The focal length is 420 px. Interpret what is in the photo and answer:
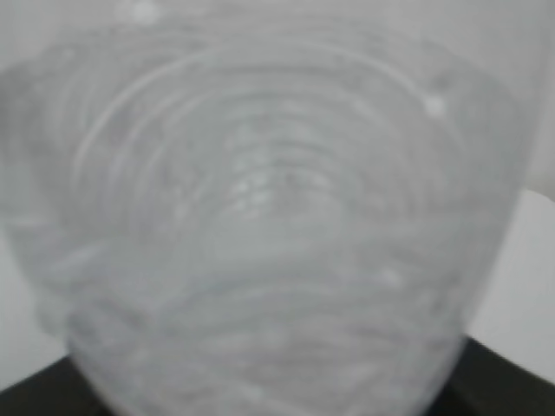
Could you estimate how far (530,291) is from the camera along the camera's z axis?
1.144 feet

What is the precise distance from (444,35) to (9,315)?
17.00 inches

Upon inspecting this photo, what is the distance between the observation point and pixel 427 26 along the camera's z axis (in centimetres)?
39.5

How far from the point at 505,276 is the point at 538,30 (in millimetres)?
225

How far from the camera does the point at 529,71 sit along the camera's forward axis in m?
0.408

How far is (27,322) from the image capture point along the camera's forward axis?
1.022ft

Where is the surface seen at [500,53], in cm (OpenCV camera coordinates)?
(20.7, -13.0, 40.2)

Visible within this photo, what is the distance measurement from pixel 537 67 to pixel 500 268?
19.5 cm

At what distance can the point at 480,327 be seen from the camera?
31.9 centimetres

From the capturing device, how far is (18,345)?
29.7 cm

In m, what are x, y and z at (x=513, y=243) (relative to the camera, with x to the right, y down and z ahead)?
(0.216, 0.047, 0.396)

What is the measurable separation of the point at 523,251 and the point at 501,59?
0.592 ft

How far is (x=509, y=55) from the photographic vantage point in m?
0.403

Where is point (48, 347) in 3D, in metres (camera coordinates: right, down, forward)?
(-0.160, 0.107, 0.296)

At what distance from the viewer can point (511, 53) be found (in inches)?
15.82

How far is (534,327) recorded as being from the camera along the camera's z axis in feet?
1.049
